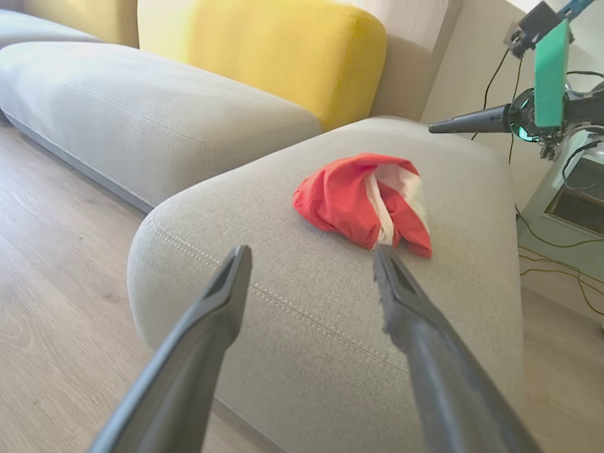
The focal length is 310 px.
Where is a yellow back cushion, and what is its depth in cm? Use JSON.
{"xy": [272, 50], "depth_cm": 111.5}
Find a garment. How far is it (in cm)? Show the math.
Pixel: (354, 201)
Edge pixels: (296, 189), (424, 209)
Size in the image = sqrt((424 - 296)^2 + (209 - 189)^2) = 130 px
True size ≈ 16.6 cm
Distance = focal length * true size / size in the image = 310 * 16.6 / 130 = 39.6 cm
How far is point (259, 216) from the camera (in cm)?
42.9
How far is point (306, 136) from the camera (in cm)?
100.1
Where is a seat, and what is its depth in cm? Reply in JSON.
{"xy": [234, 207], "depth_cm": 44.1}
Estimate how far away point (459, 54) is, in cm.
122.3
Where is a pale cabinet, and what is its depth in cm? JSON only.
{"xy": [591, 249], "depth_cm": 116.2}
